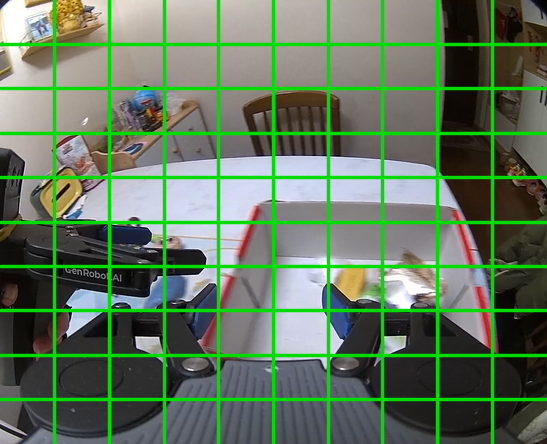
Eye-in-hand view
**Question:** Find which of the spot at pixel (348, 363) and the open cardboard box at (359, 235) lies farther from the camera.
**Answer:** The open cardboard box at (359, 235) is more distant.

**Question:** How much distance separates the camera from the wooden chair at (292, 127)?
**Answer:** About 117.0 cm from the camera.

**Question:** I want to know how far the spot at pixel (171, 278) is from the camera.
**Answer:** Looks like 42.5 cm.

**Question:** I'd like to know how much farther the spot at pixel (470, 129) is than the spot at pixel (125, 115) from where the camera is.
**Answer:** That's about 100.7 cm.

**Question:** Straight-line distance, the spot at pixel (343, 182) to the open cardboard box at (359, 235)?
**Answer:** The distance is about 21.5 cm.

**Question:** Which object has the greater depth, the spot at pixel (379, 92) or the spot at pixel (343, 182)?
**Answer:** The spot at pixel (379, 92), it's more distant.

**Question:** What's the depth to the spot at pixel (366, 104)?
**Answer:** About 106.7 cm from the camera.

